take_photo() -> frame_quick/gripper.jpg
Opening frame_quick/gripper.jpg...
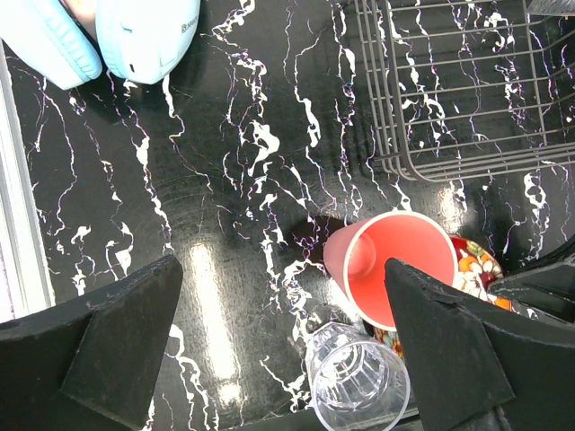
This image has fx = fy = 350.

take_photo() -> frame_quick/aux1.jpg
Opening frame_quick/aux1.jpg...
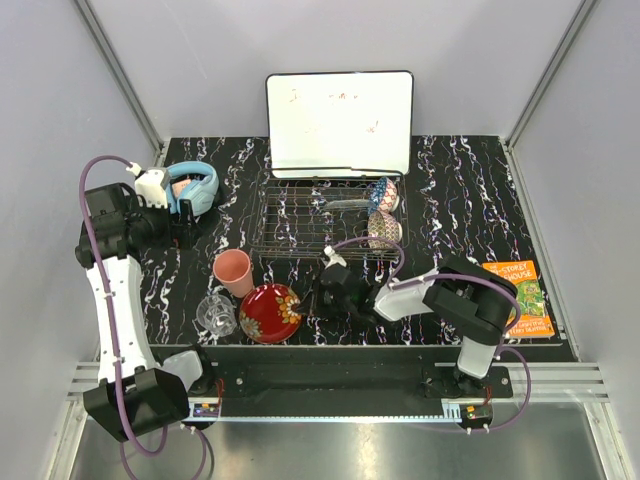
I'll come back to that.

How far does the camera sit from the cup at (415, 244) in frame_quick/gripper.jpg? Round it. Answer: 0.29 meters
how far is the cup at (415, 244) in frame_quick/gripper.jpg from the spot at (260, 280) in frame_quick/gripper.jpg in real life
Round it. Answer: 0.16 meters
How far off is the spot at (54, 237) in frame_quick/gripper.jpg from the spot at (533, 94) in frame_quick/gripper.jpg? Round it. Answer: 0.55 meters
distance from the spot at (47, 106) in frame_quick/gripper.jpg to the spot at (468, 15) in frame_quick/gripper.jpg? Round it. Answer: 0.47 meters
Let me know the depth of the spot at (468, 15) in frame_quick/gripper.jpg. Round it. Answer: 0.40 meters
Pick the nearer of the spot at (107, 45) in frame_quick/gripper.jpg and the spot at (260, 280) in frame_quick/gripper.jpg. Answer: the spot at (107, 45) in frame_quick/gripper.jpg
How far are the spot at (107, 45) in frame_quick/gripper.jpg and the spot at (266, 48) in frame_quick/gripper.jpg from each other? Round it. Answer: 0.16 meters
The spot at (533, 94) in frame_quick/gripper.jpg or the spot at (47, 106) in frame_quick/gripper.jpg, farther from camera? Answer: the spot at (533, 94) in frame_quick/gripper.jpg
